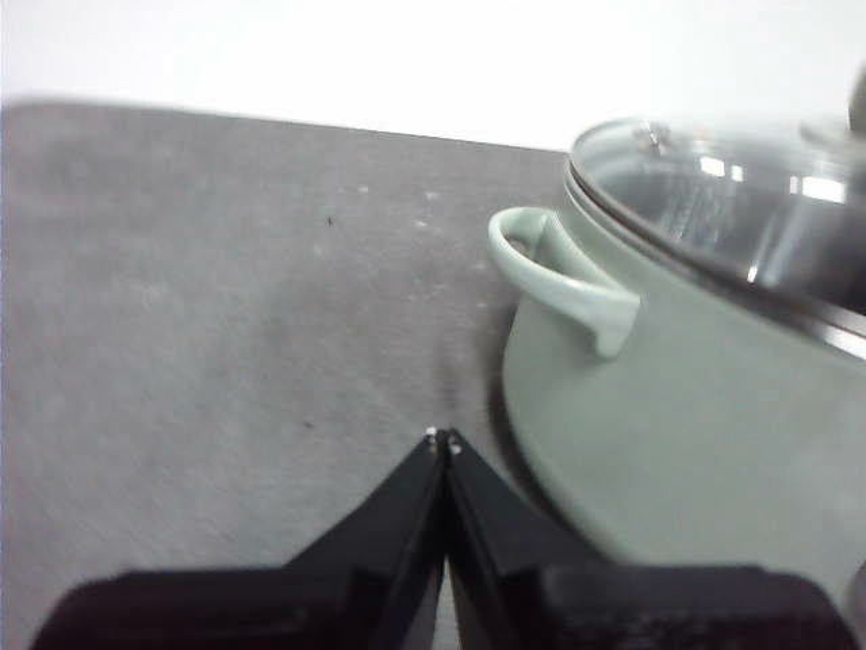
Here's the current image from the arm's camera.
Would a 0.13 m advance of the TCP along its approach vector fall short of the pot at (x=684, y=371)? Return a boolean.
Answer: false
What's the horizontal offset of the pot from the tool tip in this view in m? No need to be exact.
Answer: right 0.08 m
